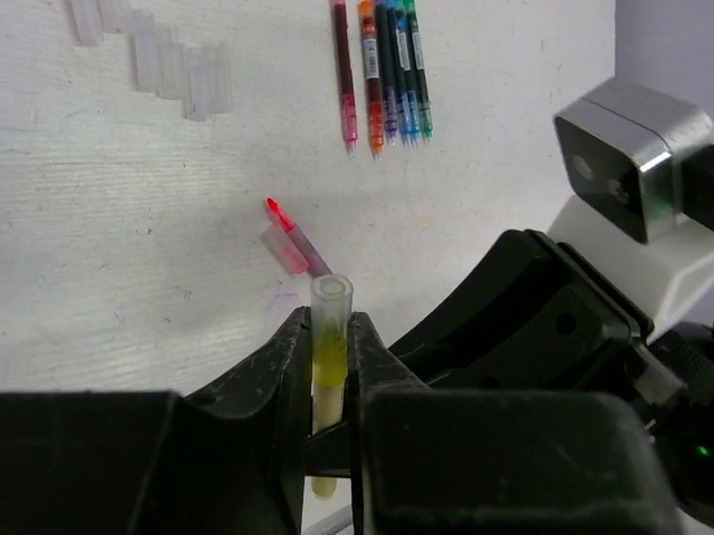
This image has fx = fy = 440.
Prompt: I'd like the distance from the camera to the surface at (54, 67).
A) 332 millimetres B) 224 millimetres C) 151 millimetres
Response: B) 224 millimetres

Prompt: Of the surface at (367, 194) and the surface at (642, 246), is the latter farther from the camera?
A) No B) Yes
Response: A) No

Prompt: Tell me the distance between the camera and the surface at (194, 171).
A) 135 millimetres B) 191 millimetres C) 272 millimetres D) 95 millimetres
Response: C) 272 millimetres

Prompt: Is the surface at (360, 115) nearer the camera than the surface at (58, 68) is?
A) No B) Yes
Response: A) No

Prompt: Judge whether the surface at (637, 365) lies more than 63 millimetres away from the camera.
A) No B) Yes
Response: B) Yes

